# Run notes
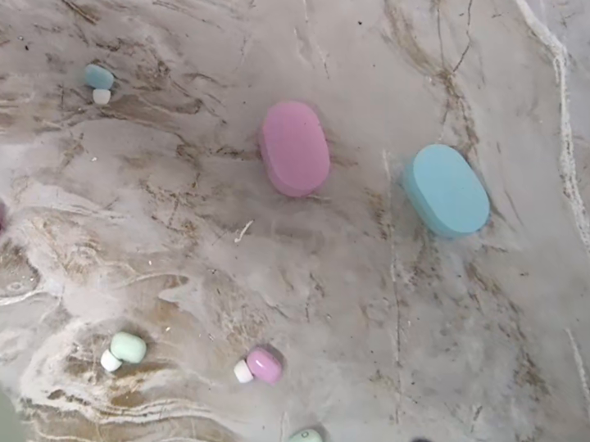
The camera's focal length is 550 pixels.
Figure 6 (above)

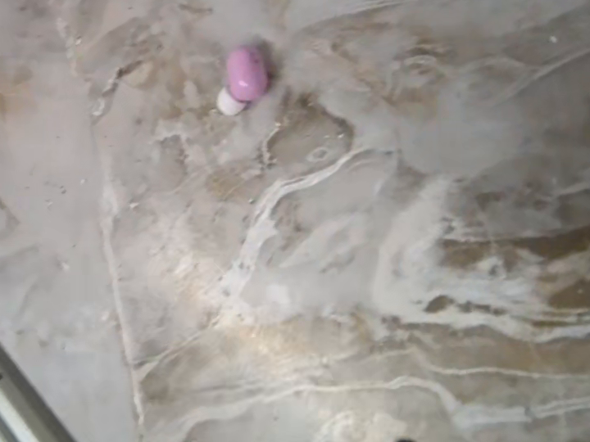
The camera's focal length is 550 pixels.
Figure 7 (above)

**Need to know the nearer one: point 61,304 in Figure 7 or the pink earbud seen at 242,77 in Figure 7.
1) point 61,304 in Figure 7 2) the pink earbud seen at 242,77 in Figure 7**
2)

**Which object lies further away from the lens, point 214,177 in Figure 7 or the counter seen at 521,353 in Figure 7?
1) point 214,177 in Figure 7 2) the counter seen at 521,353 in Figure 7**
1)

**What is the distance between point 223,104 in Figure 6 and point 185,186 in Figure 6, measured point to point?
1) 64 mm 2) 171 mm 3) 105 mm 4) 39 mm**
1)

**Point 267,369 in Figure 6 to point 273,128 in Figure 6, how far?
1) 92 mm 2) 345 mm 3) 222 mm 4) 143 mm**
4)

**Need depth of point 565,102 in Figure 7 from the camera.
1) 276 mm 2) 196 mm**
2)

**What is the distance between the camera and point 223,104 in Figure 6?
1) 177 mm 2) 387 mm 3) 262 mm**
2)

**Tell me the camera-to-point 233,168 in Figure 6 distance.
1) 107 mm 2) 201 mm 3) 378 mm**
3)

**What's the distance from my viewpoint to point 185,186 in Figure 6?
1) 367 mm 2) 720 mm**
1)

